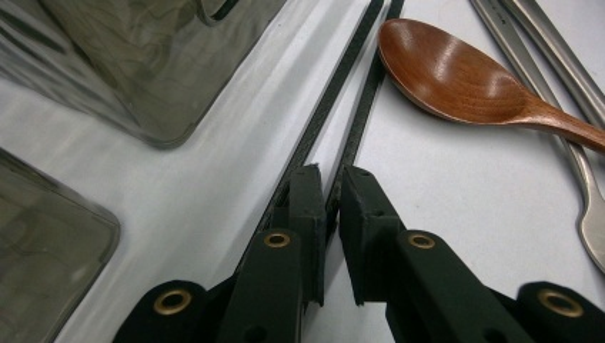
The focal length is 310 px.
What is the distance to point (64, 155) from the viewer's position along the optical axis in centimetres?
11.6

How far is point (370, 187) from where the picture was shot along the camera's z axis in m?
0.086

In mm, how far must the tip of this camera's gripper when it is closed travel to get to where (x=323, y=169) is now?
9

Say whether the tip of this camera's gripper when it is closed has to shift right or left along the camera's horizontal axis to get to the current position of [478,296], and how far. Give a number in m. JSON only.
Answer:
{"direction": "right", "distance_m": 0.021}

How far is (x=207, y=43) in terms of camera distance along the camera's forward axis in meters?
0.106

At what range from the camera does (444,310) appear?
0.165 feet

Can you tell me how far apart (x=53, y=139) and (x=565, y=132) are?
19.9cm

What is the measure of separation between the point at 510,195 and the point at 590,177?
1.31 inches

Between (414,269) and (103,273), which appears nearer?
(414,269)

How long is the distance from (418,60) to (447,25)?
5.1cm

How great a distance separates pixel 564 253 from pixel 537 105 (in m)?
0.058

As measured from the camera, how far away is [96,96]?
9.7 centimetres

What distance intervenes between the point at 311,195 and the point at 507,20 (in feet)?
0.488

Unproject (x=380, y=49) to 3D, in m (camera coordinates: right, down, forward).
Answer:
(0.032, -0.050, 0.126)

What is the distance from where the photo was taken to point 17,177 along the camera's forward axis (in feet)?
0.209

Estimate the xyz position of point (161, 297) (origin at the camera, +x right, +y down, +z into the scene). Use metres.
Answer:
(-0.025, 0.023, 0.056)

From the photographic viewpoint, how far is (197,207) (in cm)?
11.2

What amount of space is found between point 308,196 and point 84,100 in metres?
0.086

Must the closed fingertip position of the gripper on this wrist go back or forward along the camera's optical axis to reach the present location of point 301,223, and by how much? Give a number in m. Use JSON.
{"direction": "back", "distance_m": 0.039}

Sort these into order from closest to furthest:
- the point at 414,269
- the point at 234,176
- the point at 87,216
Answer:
the point at 414,269
the point at 87,216
the point at 234,176

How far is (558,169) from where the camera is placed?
128 mm

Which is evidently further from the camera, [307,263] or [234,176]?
[234,176]

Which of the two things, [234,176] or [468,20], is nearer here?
[234,176]

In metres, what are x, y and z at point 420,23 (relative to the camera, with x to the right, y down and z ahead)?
(0.050, -0.063, 0.132)

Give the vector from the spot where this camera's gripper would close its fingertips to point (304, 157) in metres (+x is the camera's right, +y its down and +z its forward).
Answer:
(-0.009, -0.013, 0.009)

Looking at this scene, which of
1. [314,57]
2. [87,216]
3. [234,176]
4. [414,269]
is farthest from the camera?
[314,57]

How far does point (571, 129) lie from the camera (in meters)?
0.120
